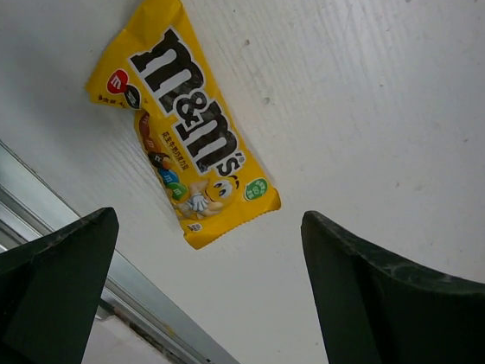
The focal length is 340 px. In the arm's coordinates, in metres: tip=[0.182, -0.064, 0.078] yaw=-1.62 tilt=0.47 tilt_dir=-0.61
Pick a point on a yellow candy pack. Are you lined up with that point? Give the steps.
Yellow candy pack: at (152, 71)
Where the gripper would land: (191, 172)
Gap right in the picture ~ -0.015 m
Gap up in the picture ~ 0.052 m
Picture right, in the arm's axes = (cos(yaw), sin(yaw)) = (cos(-1.62), sin(-1.62)) = (-0.049, -0.999)
Picture up, in the arm's axes = (-sin(yaw), cos(yaw)) = (0.999, -0.049)
Move = gap right * picture right + gap up * picture up = -0.015 * (-0.049, -0.999) + 0.052 * (0.999, -0.049) = (0.053, 0.012) m
Goal = tip + move = (0.182, -0.064) + (0.053, 0.012) = (0.235, -0.052) m
Distance to move = sqrt(0.053**2 + 0.012**2) = 0.054 m
Lined up (within 0.02 m)? 0.054 >= 0.02, so no
